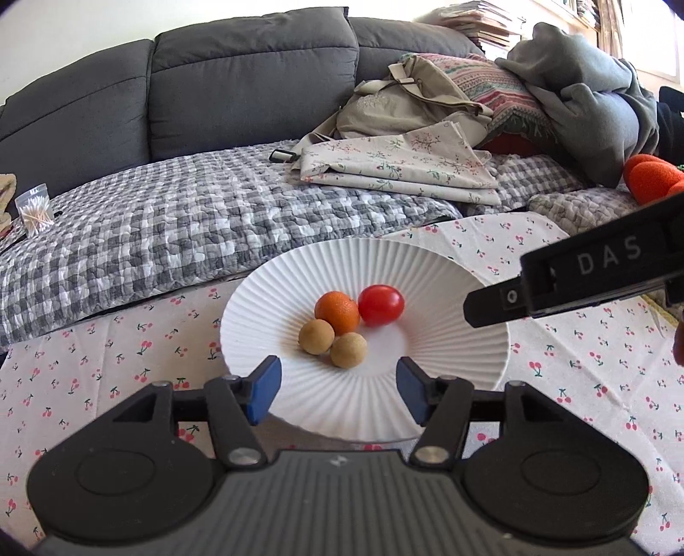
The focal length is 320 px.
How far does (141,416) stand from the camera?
0.250 ft

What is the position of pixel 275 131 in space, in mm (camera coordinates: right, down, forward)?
(-156, -393, 723)

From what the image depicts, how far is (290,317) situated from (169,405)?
0.184 m

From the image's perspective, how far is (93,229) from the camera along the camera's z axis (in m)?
0.321

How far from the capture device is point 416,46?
787 mm

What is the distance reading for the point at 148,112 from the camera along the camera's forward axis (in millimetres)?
651

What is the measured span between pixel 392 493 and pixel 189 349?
0.827 ft

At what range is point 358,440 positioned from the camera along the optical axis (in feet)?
0.490

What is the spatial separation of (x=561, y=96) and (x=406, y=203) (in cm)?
50.4

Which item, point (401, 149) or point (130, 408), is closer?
point (130, 408)

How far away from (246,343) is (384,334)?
0.113m

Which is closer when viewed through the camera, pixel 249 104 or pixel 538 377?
pixel 538 377

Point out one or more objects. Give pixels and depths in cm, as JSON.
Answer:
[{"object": "white ribbed plate", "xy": [449, 274], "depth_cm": 27.8}]

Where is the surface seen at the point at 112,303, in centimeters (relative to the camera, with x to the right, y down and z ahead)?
(-25.1, 1.7, 29.0)

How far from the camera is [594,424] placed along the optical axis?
0.556 ft

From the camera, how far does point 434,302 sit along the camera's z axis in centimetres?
27.0

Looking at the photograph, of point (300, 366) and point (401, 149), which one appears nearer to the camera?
point (300, 366)

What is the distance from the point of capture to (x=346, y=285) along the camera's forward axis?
29.4 centimetres
